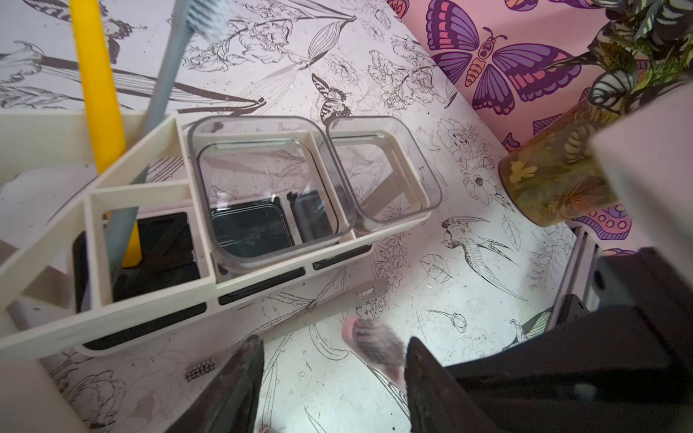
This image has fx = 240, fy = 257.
The distance from the camera to the yellow brush near [104, 119] comes out to 97 millimetres.
To center on the yellow brush near [104, 119], the arm must translate left.
Pointing the TCP at the yellow brush near [104, 119] means moving it in the image up.
